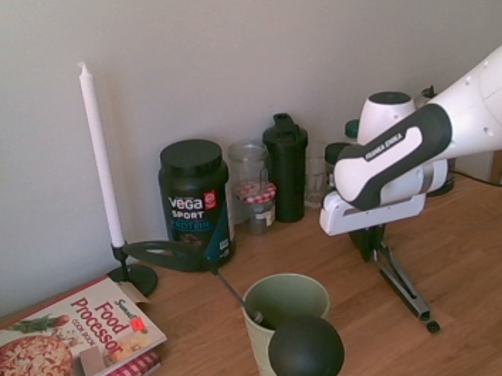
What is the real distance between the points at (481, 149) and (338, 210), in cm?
34.8
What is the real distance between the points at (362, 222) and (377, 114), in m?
0.220
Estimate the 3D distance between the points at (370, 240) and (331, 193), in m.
0.150
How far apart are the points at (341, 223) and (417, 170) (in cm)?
21.3
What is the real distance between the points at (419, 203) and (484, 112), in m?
0.423
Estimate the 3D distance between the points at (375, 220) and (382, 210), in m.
0.023
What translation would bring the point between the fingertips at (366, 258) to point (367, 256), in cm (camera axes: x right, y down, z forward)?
0.0, -0.8, -2.0
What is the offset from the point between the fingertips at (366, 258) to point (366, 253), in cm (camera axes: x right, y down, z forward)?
-0.3, -1.4, -2.6
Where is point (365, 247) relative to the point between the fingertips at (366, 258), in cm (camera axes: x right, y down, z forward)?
-0.8, -2.6, -3.6
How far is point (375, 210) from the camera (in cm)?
100.1
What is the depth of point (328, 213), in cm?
97.4
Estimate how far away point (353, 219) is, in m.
0.994
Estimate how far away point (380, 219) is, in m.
1.018
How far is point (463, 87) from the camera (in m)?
0.646
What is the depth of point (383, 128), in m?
0.878
